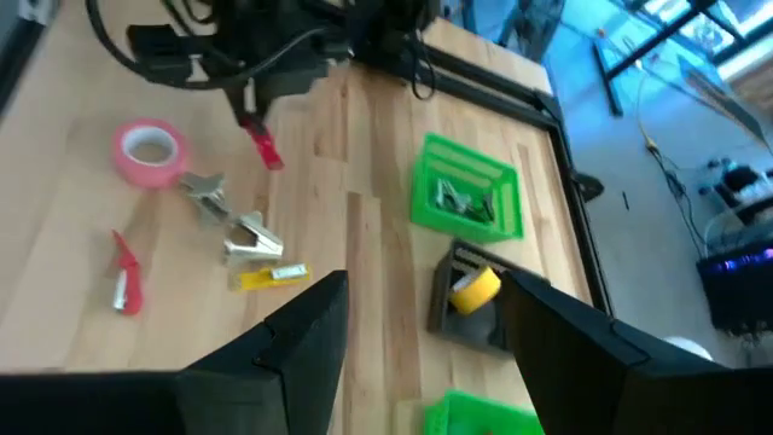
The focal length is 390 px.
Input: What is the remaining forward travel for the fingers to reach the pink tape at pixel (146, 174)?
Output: Approx. 247 mm.
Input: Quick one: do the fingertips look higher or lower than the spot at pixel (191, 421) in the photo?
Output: Higher.
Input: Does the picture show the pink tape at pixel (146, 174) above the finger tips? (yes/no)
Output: Yes.
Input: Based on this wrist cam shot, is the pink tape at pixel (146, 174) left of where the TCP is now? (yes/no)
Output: Yes.
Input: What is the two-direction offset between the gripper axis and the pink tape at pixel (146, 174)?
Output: Left: 235 mm; down: 32 mm.
